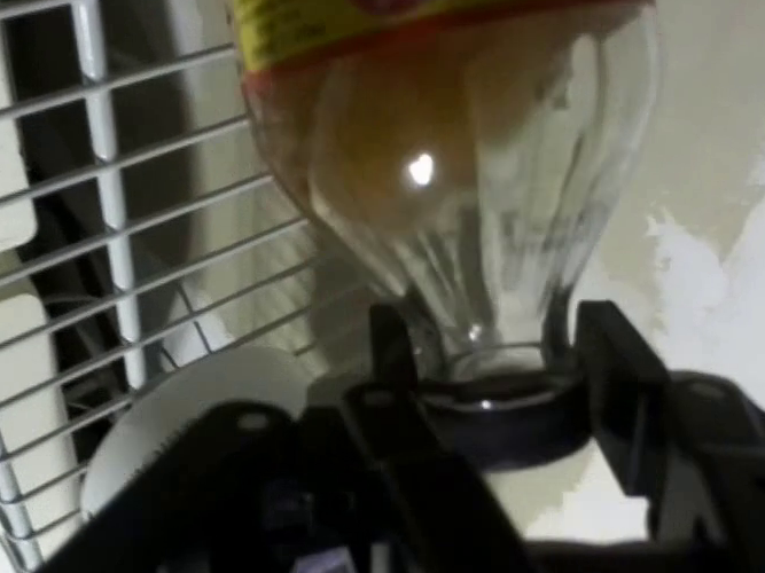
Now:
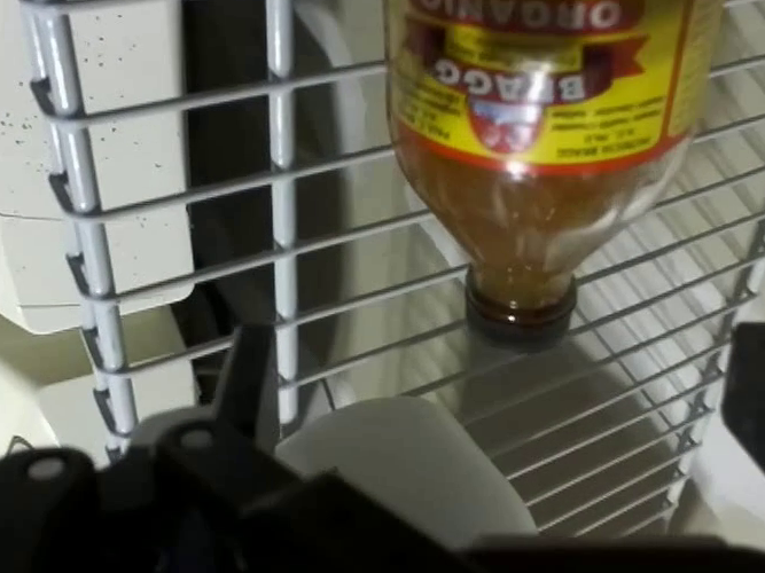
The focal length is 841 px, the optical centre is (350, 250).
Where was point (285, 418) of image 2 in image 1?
[134, 383]
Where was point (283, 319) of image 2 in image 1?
[121, 289]
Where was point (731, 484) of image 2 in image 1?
hidden
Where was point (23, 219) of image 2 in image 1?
out of view
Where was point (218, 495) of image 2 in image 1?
on the gripper
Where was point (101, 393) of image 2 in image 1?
out of view
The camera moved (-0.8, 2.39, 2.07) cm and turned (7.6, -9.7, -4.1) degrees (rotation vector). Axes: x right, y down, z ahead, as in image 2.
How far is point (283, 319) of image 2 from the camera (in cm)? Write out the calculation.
Same point in image 1: (121, 289)
Lens distortion: small
Corrected for the turn = (121, 289) rotated by (-7.6, 9.7, 4.1) degrees = (260, 388)
Parallax in y = 388 - 319 = 69 px
Pixels from centre = 388 - 250 = 138 px
Depth = (focal length · move down - pixels from centre · move ahead) / parallax = (841 · 2.39 - 138 · 2.07) / 69 = (2009.99 - 285.66) / 69 = 1724.33 / 69 = 25.0 cm
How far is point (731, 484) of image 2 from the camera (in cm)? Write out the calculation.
Same point in image 1: hidden, so can't triangulate
Estimated depth ≈ 48.4 cm
